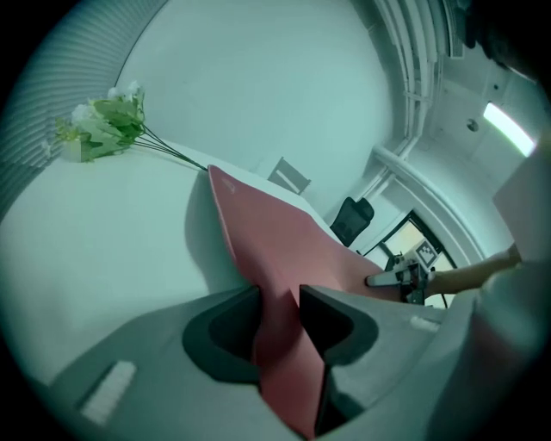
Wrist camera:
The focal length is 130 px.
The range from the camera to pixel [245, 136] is 0.94 metres.
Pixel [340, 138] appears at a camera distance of 1.38 metres.
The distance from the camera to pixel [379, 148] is 1.76 metres.
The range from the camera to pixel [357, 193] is 2.32 metres.
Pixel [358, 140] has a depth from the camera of 1.53 metres.
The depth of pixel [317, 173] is 1.68 metres.
